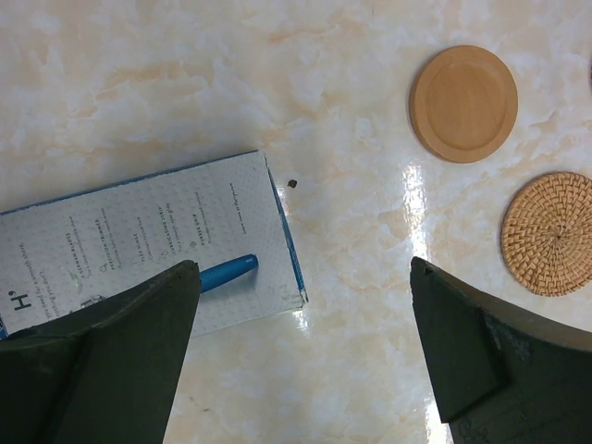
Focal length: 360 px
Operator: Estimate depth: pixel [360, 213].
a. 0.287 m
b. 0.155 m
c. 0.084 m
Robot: a.
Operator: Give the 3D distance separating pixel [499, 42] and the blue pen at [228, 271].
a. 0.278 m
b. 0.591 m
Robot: a.
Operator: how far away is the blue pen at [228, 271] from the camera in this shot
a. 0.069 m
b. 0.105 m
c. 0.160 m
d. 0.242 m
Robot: d.
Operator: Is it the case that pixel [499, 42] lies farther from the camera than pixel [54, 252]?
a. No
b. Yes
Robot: b.
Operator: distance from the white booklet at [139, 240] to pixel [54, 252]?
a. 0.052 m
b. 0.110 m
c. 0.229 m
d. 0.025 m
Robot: a.
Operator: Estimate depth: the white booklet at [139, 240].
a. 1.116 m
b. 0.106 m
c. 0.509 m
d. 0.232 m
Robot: d.
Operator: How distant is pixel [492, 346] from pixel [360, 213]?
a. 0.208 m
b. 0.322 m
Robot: a.
